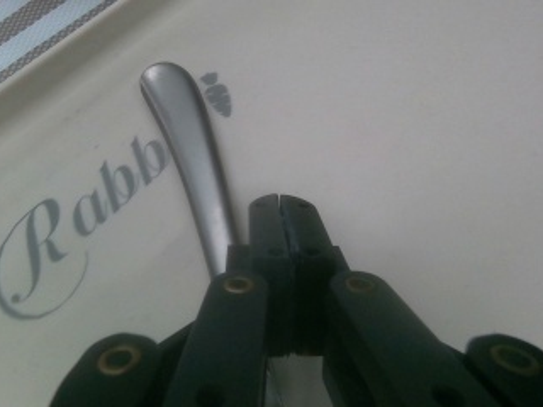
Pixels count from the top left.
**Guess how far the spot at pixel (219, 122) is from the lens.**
As far as I can tell, the spot at pixel (219, 122) is 12.9 centimetres from the camera.

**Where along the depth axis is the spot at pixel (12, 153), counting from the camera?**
The distance from the camera to the spot at pixel (12, 153) is 11.9 centimetres.

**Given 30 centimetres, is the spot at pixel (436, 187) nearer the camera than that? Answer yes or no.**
yes

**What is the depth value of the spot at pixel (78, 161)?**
Seen from the camera, the spot at pixel (78, 161) lies at a depth of 12.0 centimetres.

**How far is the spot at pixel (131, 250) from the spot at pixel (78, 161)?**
Measured point to point, the spot at pixel (131, 250) and the spot at pixel (78, 161) are 3.7 centimetres apart.

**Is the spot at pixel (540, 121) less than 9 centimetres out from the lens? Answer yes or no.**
no

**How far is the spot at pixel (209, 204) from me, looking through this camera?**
The spot at pixel (209, 204) has a depth from the camera of 11.6 centimetres.

